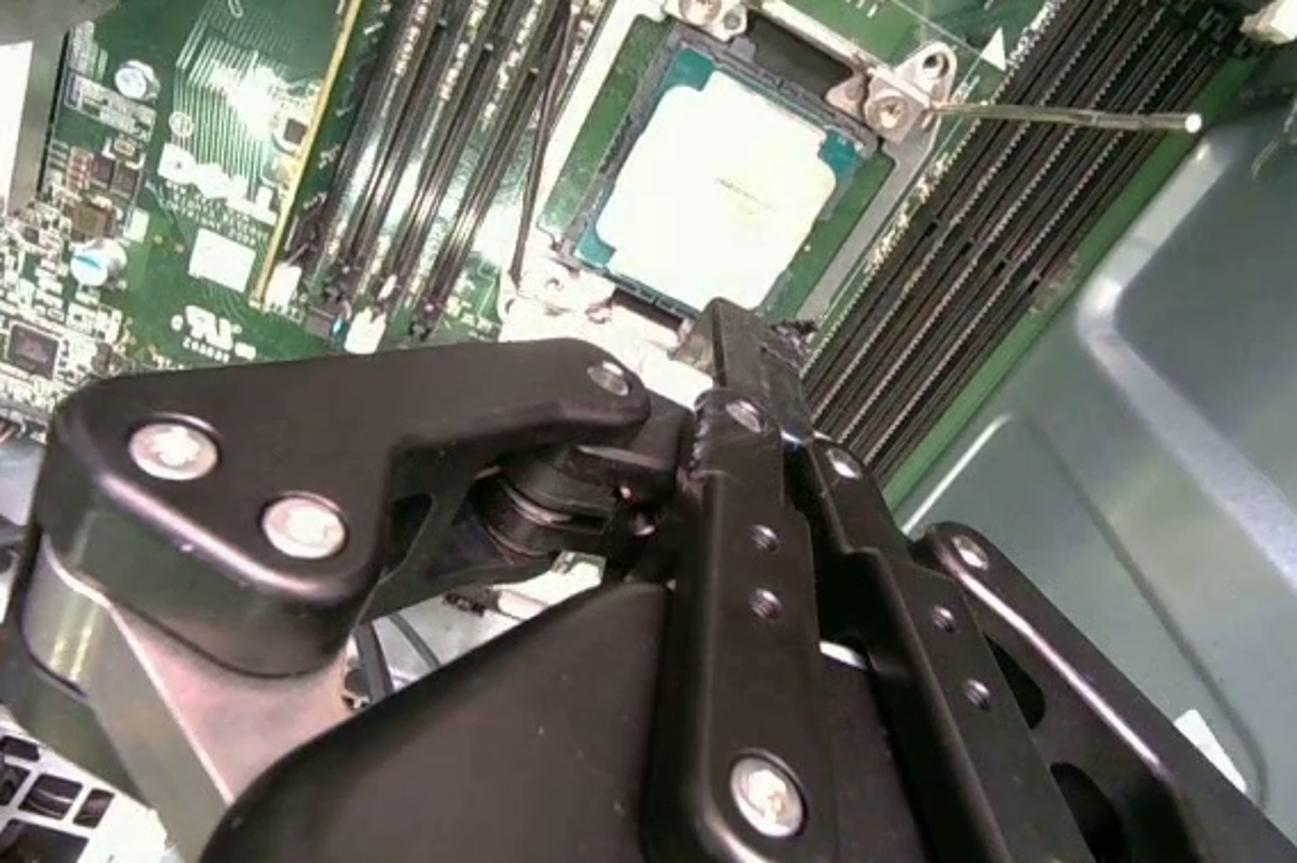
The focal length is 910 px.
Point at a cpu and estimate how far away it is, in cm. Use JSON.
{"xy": [722, 188], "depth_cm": 19.7}
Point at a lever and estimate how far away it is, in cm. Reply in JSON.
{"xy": [1076, 117], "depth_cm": 14.9}
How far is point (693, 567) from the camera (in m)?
0.086
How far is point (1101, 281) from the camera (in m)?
0.217
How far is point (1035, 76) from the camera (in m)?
0.193
